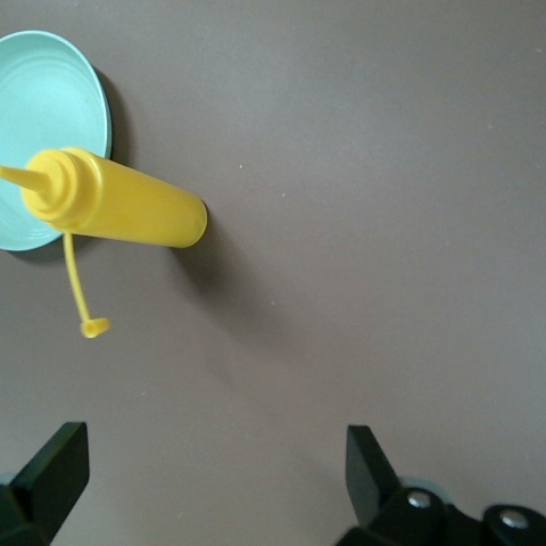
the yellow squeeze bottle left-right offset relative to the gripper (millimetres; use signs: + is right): -75
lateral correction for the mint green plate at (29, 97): left
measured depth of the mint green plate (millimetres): 418
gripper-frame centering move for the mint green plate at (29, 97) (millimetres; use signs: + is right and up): [-199, 199]
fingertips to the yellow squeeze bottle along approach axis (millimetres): 77
